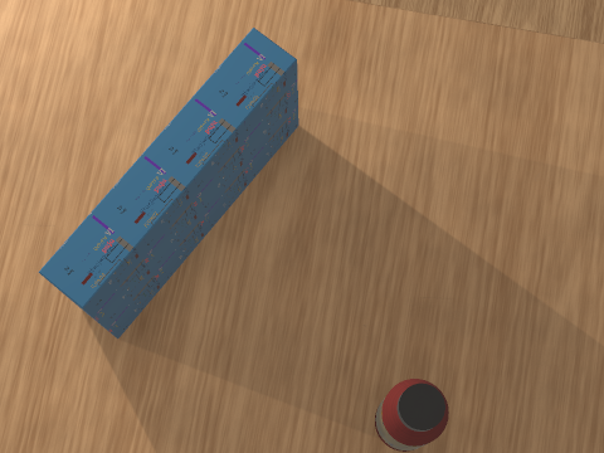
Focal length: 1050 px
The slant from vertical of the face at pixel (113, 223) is 90°.
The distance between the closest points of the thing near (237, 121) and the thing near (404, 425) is 19.0 cm.
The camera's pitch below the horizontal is 75°.
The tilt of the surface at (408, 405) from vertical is 90°.
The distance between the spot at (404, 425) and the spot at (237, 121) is 23.4 cm.
